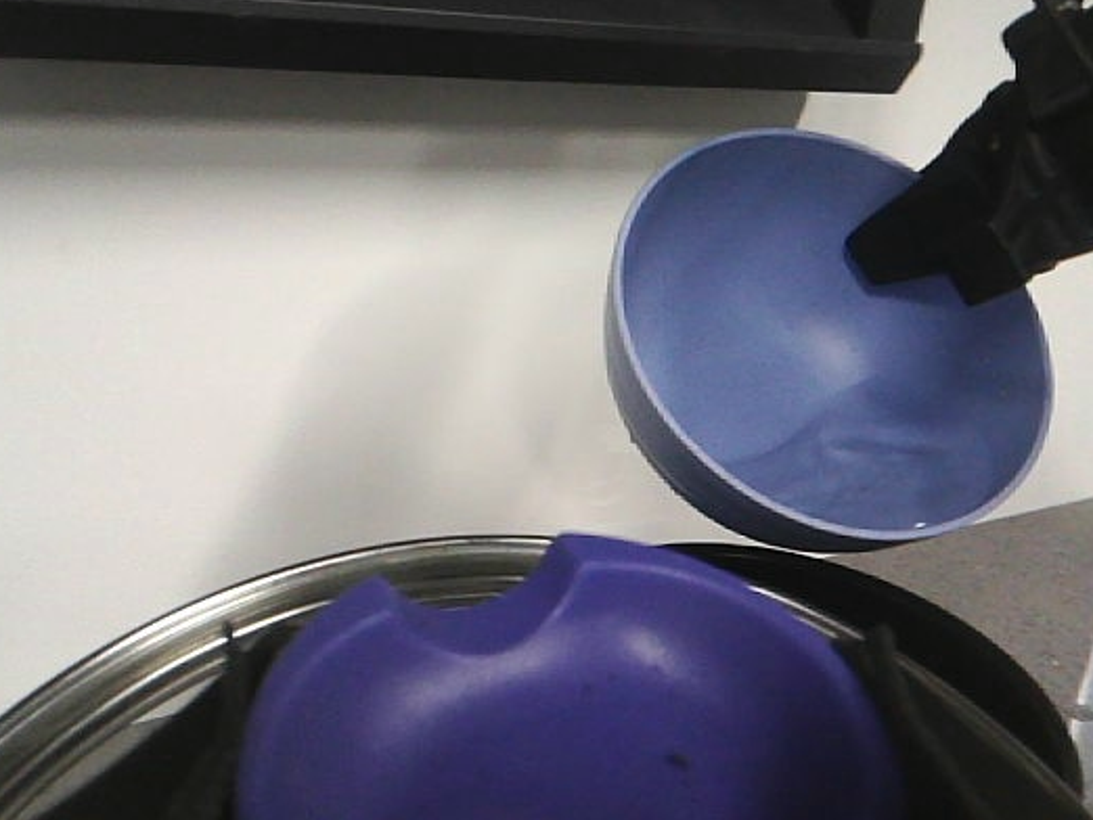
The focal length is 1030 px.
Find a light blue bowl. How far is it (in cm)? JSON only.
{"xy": [828, 411], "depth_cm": 36.8}
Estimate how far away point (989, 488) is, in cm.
32.5
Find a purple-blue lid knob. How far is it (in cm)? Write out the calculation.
Position in the image: (618, 758)
Endpoints: (246, 745), (888, 745)
Size in pixels = 888 − 246 = 642 px
Physical size ≈ 5.3 cm
Depth = focal length × physical size ÷ size in pixels = 1030 × 5.3 ÷ 642 = 8.5 cm
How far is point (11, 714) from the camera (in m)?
0.167
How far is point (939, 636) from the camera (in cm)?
33.7
